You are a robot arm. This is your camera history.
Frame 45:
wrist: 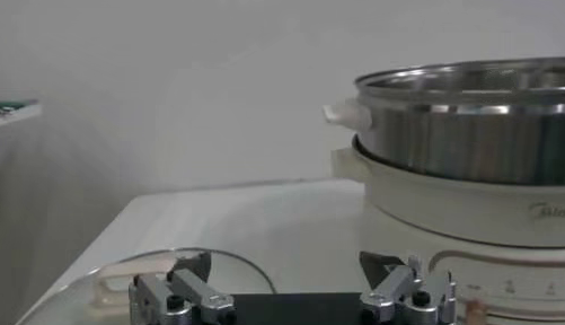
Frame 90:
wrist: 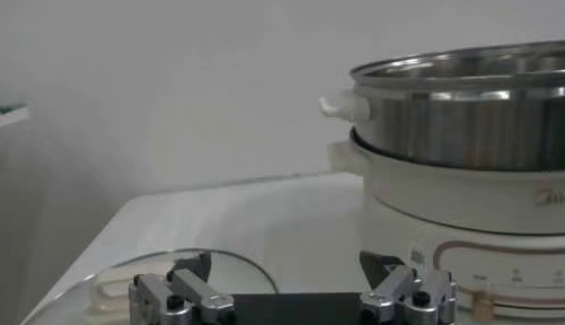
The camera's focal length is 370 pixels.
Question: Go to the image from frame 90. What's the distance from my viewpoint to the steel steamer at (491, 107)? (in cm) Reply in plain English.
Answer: As far as I can tell, the steel steamer at (491, 107) is 27.9 centimeters from the camera.

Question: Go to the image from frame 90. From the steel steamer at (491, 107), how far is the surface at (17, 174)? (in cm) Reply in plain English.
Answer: Going straight from the steel steamer at (491, 107) to the surface at (17, 174) covers 82.5 centimeters.

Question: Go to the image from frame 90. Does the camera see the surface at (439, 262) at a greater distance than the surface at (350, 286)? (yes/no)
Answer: No

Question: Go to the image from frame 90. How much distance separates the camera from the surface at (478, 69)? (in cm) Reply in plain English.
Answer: The distance from the camera to the surface at (478, 69) is 50.0 centimeters.

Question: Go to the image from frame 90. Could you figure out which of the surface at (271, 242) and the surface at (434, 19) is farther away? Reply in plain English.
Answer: When the surface at (271, 242) and the surface at (434, 19) are compared by camera distance, the farther is the surface at (434, 19).

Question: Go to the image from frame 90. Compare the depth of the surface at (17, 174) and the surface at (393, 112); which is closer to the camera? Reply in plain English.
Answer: Depth-wise, of the surface at (17, 174) and the surface at (393, 112), the nearer is the surface at (393, 112).

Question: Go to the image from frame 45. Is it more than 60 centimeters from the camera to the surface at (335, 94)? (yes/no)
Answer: Yes

